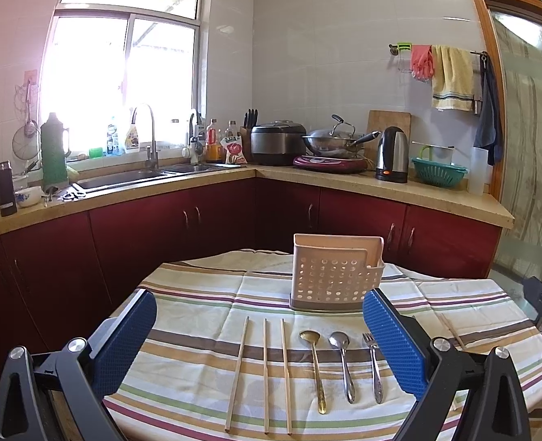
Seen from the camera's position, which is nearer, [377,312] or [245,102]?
[377,312]

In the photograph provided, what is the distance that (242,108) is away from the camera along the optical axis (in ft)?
5.903

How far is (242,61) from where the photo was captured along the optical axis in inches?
65.99

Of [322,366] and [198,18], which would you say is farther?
[198,18]

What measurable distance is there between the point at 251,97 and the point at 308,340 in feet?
6.184

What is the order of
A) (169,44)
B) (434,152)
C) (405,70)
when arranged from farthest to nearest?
(169,44)
(405,70)
(434,152)

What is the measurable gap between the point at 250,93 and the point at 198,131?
2.155 feet

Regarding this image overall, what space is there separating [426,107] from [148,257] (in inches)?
60.20

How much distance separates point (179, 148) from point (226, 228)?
710 mm

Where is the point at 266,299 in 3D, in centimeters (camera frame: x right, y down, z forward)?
(-0.8, 17.2, 52.5)

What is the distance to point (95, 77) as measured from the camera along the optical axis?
101.1 centimetres

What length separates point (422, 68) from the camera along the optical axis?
0.922 metres

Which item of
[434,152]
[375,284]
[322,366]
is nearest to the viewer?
[322,366]

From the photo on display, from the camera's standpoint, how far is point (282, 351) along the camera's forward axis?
382 millimetres

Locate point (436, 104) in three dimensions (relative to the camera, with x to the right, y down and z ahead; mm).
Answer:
(871, -604, 990)

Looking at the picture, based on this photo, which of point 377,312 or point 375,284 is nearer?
point 377,312

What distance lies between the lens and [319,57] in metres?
1.397

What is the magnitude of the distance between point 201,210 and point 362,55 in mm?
1306

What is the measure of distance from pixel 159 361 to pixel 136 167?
121.3cm

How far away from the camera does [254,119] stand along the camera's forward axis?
148.2 cm

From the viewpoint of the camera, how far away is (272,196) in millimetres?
1187

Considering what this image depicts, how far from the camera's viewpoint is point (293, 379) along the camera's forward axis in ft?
1.060

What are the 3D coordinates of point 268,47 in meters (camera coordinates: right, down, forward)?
(-0.006, -1.352, 1.621)
